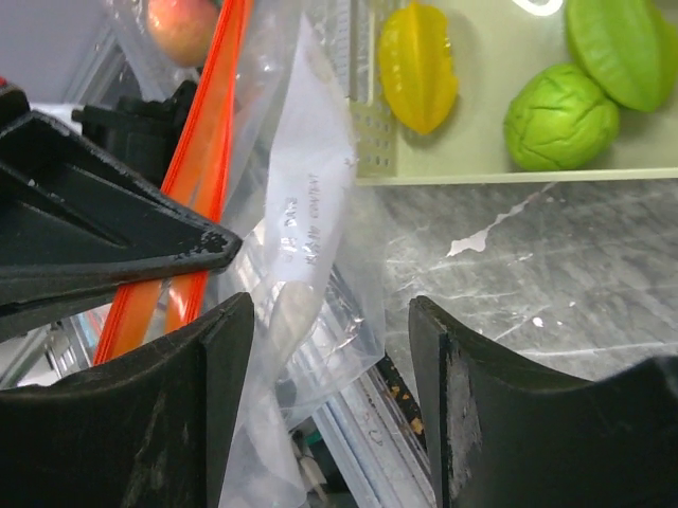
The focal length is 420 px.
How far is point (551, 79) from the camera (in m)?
0.261
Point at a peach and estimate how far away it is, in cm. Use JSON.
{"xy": [181, 25], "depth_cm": 42.1}
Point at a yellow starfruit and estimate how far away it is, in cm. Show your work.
Position in the image: (418, 64)
Edge pixels: (378, 74), (451, 62)
Span in the image = sqrt((451 - 378)^2 + (74 - 62)^2) = 74 px
Physical span: about 5.7 cm
Depth = focal length * physical span / span in the image = 420 * 5.7 / 74 = 32.4 cm
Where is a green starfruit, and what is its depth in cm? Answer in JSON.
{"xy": [625, 48], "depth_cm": 24.8}
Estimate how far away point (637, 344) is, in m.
0.295
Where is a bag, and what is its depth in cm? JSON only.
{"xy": [308, 243], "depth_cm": 17.3}
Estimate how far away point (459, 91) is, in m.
0.342
